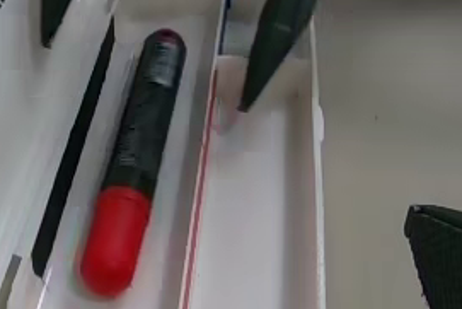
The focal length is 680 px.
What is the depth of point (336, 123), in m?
0.248
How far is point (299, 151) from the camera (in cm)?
24.0
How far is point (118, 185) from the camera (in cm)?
22.4
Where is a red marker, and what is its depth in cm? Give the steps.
Position in the image: (130, 161)
Edges: (111, 157), (159, 169)
Size in the image = √((159 - 111)² + (169 - 157)²) = 49 px
Real size ≈ 1.7 cm
Distance from the camera = focal length · real size / size in the image = 680 · 1.7 / 49 = 23.6 cm
